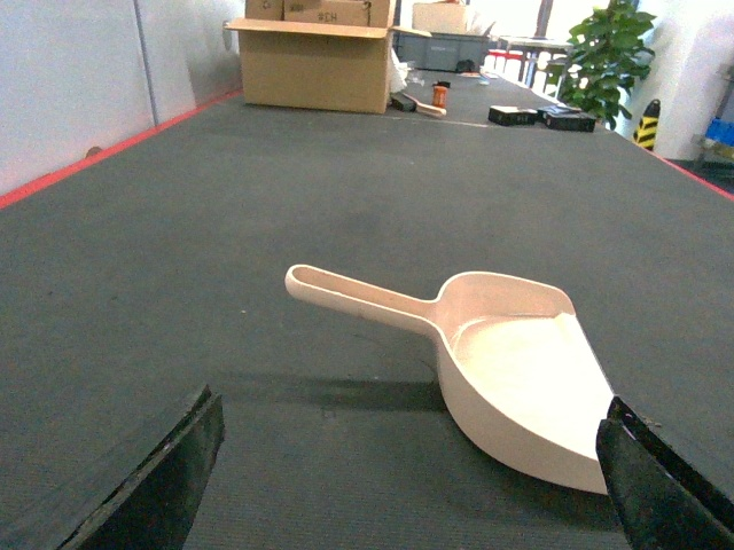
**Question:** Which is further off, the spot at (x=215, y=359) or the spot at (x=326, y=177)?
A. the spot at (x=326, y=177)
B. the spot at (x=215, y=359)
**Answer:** A

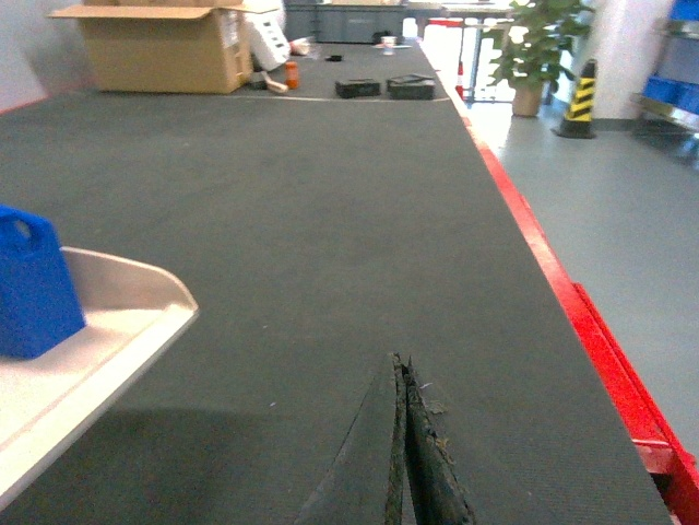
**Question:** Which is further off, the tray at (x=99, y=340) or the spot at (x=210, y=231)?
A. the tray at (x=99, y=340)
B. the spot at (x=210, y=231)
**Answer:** B

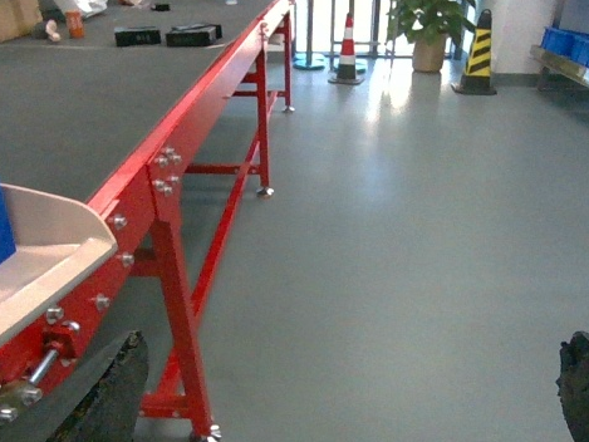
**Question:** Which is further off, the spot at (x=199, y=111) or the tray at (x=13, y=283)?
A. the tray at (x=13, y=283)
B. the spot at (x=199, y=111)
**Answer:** B

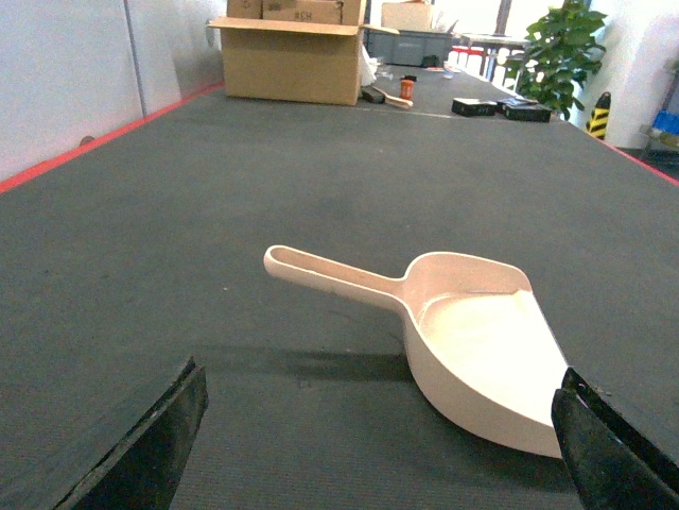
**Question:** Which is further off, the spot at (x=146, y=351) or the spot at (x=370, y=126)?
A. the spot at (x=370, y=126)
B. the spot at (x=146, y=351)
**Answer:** A

